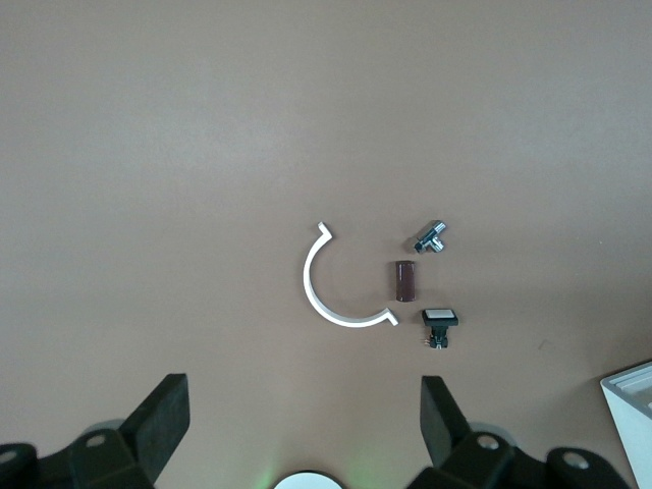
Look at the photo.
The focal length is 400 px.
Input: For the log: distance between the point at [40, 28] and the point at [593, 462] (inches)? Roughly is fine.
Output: 32 in.
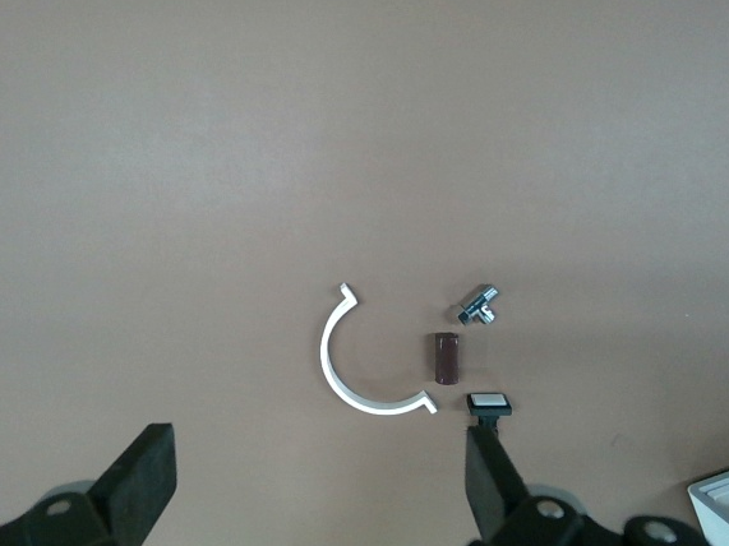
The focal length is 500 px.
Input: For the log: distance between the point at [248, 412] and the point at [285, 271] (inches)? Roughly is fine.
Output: 8 in.
